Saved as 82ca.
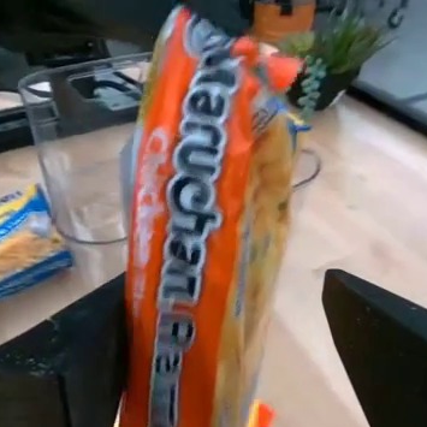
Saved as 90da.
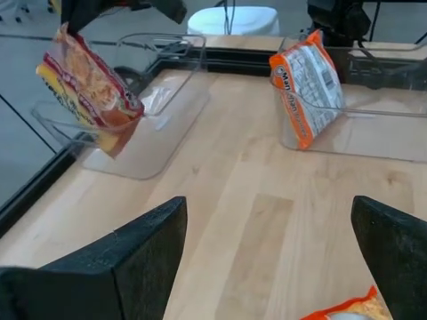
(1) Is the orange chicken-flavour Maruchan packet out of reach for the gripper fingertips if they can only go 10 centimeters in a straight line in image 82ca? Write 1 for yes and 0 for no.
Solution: 0
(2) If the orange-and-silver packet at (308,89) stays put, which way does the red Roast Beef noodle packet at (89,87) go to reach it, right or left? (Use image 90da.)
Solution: Right.
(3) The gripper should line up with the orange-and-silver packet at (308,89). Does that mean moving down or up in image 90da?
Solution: Up.
